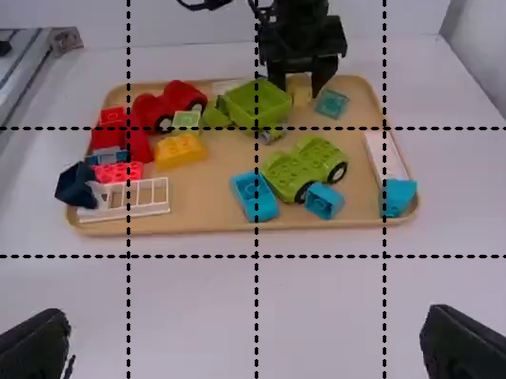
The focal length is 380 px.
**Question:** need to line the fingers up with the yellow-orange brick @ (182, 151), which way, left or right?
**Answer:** left

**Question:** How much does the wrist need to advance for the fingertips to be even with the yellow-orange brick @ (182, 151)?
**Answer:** 13.5 inches

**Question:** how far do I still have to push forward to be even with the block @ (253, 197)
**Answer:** 11.0 inches

